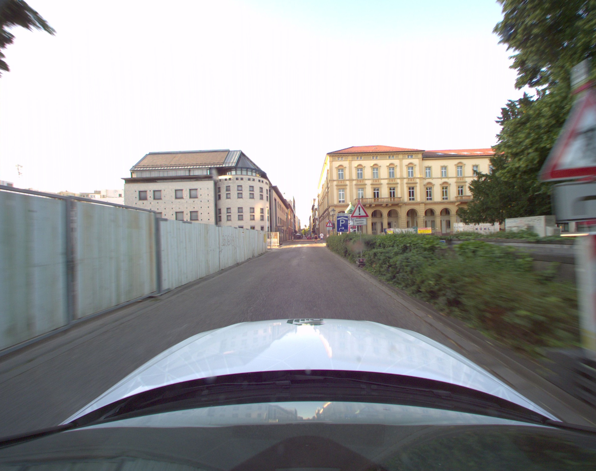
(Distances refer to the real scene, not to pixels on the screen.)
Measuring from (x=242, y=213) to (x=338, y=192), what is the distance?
19.6 m

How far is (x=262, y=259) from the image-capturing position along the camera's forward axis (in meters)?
15.2

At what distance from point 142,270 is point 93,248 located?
132cm

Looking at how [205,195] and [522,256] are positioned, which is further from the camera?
[205,195]

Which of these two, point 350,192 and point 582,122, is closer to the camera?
point 582,122

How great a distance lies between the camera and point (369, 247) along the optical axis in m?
10.9

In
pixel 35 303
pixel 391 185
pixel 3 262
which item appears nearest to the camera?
pixel 3 262

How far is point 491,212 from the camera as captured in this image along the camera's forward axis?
20.8 meters

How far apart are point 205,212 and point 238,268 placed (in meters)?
28.5

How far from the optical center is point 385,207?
4479 centimetres

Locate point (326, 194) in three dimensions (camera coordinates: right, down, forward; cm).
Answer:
(561, -921, 5196)

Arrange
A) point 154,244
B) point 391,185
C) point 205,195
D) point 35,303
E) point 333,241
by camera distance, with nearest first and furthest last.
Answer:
point 35,303, point 154,244, point 333,241, point 205,195, point 391,185

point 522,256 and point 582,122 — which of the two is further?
point 522,256

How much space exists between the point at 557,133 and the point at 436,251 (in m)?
4.14

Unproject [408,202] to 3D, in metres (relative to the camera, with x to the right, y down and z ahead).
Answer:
(21.22, -6.32, 44.73)

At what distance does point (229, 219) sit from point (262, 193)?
7.10 meters

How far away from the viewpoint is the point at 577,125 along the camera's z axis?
1.89m

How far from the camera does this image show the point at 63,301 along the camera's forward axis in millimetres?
3572

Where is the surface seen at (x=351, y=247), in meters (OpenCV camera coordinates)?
(2.53, 0.67, 11.43)

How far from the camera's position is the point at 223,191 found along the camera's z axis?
37.1m

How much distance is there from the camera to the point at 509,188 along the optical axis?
19.4 m

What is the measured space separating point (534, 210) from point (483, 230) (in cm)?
2425

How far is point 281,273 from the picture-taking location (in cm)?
923
